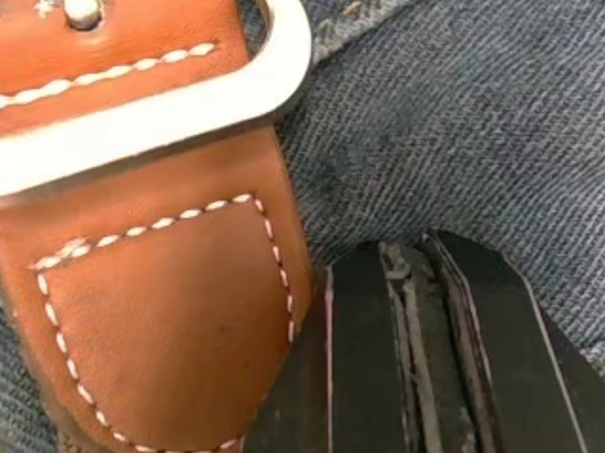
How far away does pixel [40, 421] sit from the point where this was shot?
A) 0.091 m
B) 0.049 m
A) 0.091 m
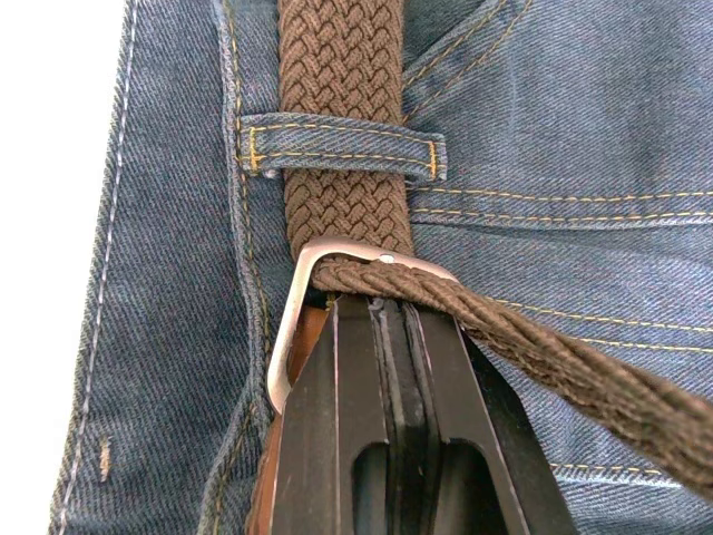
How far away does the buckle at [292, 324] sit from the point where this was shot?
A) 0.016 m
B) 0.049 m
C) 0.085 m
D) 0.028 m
C) 0.085 m
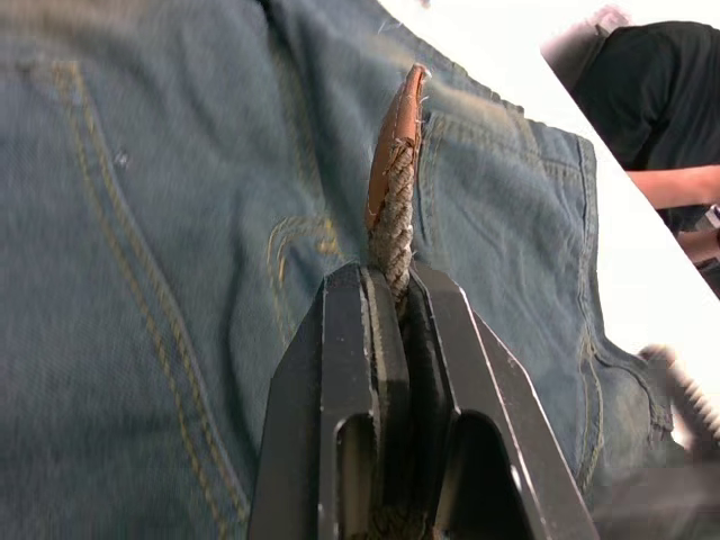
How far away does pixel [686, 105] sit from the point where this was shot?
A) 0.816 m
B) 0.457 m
A) 0.816 m
